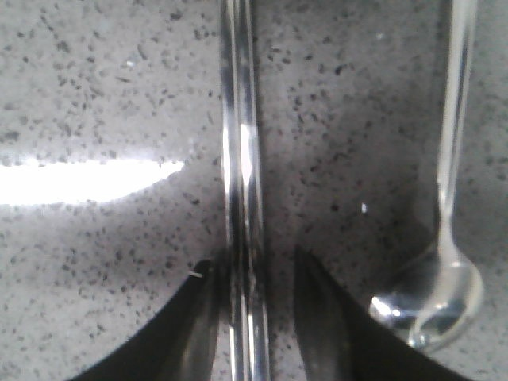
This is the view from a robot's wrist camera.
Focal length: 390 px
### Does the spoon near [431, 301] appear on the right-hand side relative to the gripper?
yes

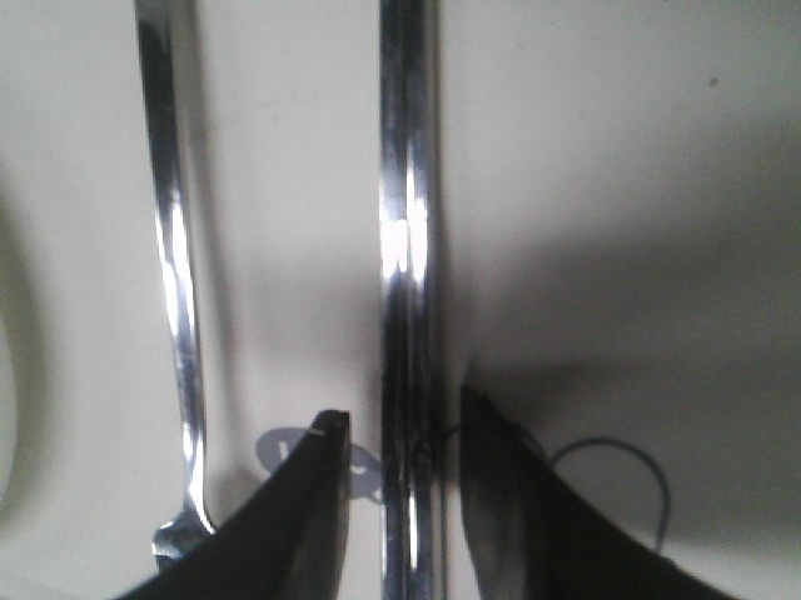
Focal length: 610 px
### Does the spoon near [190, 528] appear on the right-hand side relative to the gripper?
no

